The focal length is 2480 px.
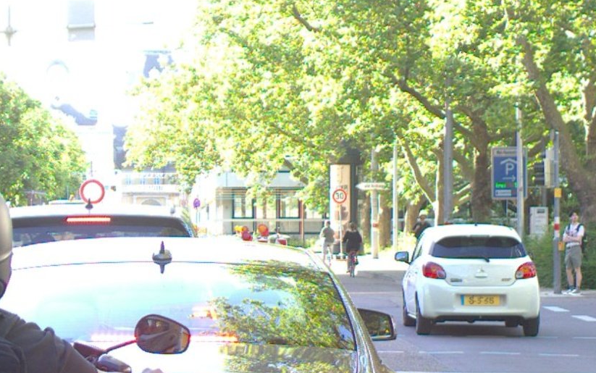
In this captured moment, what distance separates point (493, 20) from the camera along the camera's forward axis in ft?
187

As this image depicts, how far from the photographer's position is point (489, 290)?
32.2 m

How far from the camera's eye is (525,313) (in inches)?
1266

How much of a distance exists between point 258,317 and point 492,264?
78.5ft

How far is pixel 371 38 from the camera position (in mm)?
70586

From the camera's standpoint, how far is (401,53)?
240 feet

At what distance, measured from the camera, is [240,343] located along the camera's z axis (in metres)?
8.38

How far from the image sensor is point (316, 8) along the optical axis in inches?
3010

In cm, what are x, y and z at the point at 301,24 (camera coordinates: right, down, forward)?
(12, -500, 7765)

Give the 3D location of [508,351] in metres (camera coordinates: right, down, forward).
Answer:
(2.42, 1.89, 28.72)

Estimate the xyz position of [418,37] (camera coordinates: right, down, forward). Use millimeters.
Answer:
(3366, -4146, 70008)

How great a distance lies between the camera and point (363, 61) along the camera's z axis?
73139mm

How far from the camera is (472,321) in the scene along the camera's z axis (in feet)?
108
